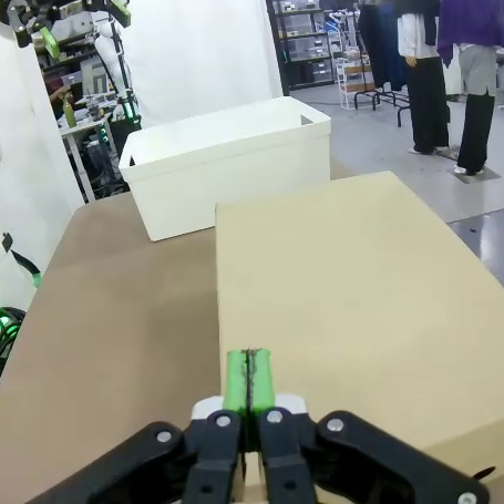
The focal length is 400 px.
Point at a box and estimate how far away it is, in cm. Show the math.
Location: (264, 148)
Edge pixels: (131, 189), (329, 140)
Size in pixels = sqrt((329 - 131)**2 + (189 - 140)**2) = 204 px
Real size ~ 32.9 cm
Depth = focal length * real size / size in pixels = 400 * 32.9 / 204 = 64.5 cm
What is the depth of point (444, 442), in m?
0.169
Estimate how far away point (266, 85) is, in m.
2.081
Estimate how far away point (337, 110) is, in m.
4.954
